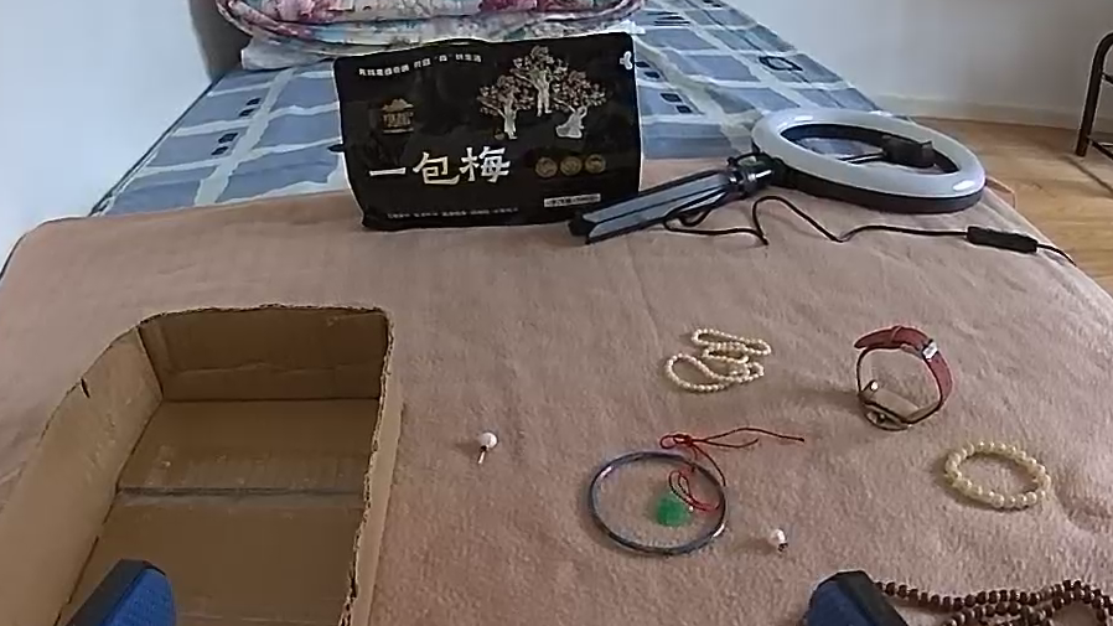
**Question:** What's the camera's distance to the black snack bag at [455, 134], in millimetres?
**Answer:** 592

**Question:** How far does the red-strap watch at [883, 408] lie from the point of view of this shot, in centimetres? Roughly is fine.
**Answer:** 41

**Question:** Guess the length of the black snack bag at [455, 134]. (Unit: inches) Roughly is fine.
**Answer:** 9

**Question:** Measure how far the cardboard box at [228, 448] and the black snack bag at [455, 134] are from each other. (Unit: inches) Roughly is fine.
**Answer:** 12

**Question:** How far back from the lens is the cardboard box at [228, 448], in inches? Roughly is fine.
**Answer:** 16

